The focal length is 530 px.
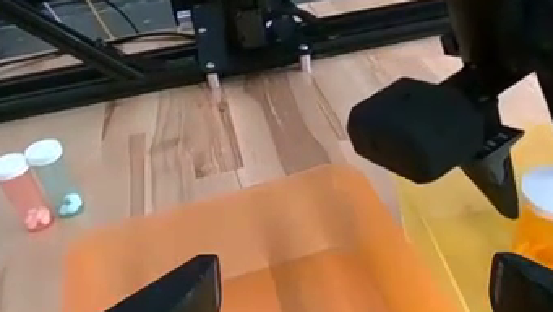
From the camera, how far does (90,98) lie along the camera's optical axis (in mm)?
596

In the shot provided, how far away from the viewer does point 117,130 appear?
0.543m

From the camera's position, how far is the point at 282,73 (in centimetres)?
59.5

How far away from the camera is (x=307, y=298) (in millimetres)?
335

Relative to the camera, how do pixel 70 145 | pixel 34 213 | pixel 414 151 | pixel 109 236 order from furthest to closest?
pixel 70 145, pixel 34 213, pixel 109 236, pixel 414 151

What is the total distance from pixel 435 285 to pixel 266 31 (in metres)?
0.404

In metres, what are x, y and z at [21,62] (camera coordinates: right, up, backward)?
(-0.318, 0.116, -0.694)

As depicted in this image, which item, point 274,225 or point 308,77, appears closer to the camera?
point 274,225

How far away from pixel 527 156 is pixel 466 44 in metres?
0.142

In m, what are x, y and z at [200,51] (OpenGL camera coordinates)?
(-0.084, 0.117, -0.609)

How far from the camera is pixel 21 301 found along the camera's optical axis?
37.0 cm

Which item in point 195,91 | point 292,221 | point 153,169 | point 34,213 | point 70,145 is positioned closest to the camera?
point 292,221

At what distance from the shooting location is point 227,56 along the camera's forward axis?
599 mm

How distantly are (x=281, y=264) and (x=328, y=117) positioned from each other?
19.2cm

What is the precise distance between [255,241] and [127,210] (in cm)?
14.0

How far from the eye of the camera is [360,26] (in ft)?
2.094

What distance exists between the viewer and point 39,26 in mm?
545

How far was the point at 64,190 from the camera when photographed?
1.408 ft

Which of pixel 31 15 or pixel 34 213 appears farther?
pixel 31 15

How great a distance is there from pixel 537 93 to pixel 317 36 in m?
0.253

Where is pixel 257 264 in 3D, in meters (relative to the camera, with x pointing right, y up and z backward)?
(-0.013, -0.074, -0.361)

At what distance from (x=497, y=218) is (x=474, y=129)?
5.71 inches
